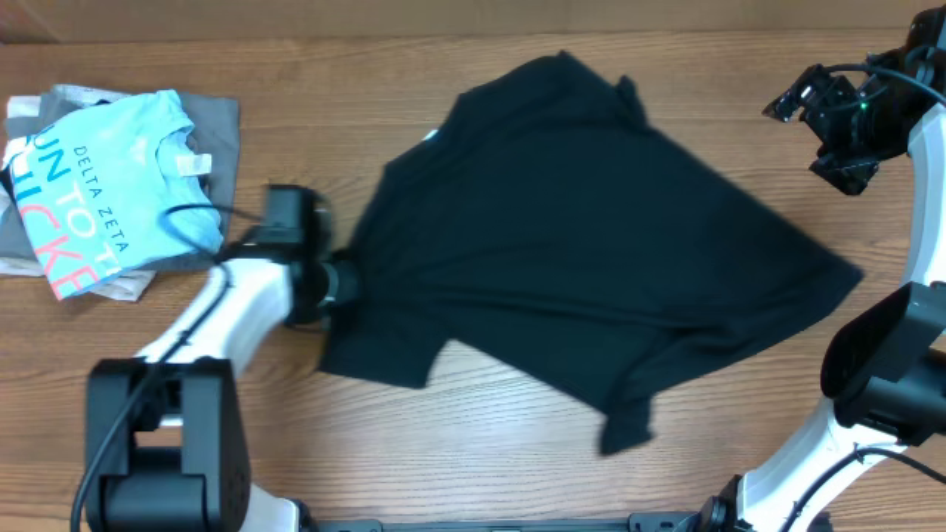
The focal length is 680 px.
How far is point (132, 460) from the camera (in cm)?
45.8
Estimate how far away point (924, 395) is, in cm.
49.6
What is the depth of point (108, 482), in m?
0.446
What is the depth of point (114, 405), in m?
0.444
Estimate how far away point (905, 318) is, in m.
0.459
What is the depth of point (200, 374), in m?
0.447
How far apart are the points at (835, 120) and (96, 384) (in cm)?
72.1
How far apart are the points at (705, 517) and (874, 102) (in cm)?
46.0
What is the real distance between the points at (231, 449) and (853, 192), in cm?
69.3
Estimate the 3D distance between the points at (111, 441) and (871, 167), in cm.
76.3
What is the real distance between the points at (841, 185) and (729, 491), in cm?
36.3
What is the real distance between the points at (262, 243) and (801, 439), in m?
0.533
